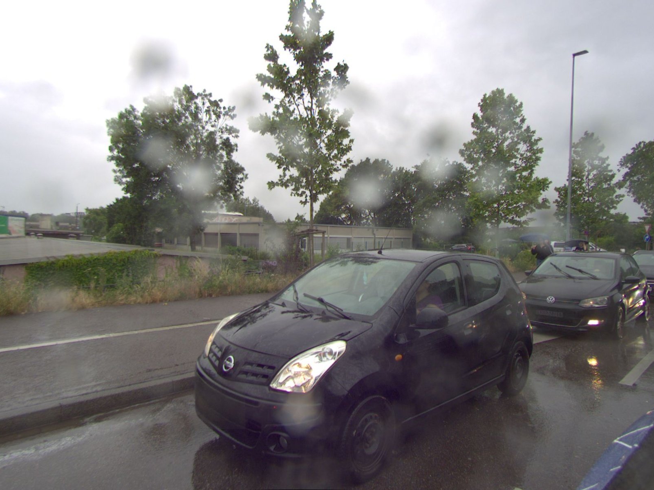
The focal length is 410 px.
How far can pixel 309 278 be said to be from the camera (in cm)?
405

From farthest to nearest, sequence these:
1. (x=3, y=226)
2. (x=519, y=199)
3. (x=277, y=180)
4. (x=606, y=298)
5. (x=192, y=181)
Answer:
(x=3, y=226) → (x=192, y=181) → (x=519, y=199) → (x=277, y=180) → (x=606, y=298)

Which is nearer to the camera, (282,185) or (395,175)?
(282,185)

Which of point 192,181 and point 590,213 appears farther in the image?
point 192,181

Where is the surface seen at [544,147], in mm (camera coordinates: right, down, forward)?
(10485, -4552, 20324)

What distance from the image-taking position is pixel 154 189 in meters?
31.9

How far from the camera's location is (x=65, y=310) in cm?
674

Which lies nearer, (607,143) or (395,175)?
(607,143)

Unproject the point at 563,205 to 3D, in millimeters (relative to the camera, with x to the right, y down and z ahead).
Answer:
(16506, -2685, 29524)

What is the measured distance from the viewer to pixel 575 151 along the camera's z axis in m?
24.6

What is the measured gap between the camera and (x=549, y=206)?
2100cm

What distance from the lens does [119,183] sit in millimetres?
32759

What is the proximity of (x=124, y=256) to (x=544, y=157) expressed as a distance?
2046cm

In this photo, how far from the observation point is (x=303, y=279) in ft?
13.1

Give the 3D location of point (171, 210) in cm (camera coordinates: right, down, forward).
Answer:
(-1184, -254, 3018)

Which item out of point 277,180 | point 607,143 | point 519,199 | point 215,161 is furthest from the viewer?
point 215,161

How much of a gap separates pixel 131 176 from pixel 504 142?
28.0 meters

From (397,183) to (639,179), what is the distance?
3271 cm

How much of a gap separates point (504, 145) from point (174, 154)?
946 inches

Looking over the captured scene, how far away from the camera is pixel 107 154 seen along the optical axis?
31.5 m

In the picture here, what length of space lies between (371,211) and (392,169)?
28.7ft

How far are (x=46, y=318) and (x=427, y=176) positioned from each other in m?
62.4

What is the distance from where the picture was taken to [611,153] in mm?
27997
